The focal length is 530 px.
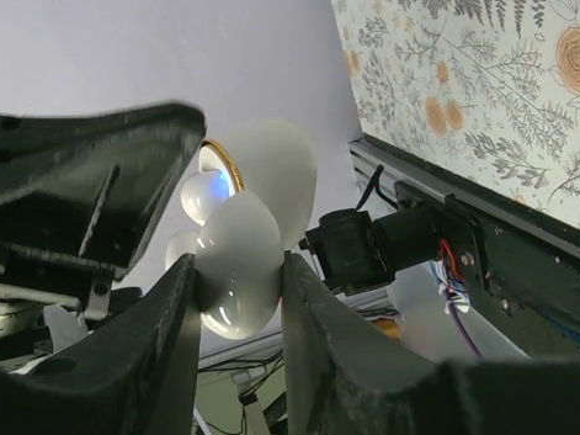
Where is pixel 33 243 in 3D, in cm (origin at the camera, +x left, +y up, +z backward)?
(10.3, -1.0, -20.5)

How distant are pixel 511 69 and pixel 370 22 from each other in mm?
268

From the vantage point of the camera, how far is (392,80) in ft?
1.98

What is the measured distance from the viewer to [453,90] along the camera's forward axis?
47.5cm

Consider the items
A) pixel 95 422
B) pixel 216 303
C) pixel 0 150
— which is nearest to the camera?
pixel 95 422

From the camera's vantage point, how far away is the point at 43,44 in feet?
2.46

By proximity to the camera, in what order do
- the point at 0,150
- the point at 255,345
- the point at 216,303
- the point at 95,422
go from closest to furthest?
the point at 95,422, the point at 216,303, the point at 0,150, the point at 255,345

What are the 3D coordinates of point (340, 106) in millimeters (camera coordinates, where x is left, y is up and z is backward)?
(-80, 181, -871)

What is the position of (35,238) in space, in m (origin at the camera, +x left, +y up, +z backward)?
(0.102, -0.008, -0.206)

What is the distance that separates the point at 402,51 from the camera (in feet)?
1.81

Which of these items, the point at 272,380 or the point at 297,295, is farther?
the point at 272,380

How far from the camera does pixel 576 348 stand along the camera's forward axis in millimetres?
416

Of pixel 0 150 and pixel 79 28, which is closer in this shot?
pixel 0 150

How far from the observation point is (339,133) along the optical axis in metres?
0.89

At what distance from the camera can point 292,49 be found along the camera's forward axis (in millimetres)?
827

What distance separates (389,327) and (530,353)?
0.46m

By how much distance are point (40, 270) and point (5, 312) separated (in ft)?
0.20

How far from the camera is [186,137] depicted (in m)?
0.18

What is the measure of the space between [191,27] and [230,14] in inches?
2.50

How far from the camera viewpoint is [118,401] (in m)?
0.05

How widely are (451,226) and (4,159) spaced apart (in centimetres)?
45.4

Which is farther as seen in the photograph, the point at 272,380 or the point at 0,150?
the point at 272,380

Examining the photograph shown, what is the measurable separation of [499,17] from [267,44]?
49.5cm
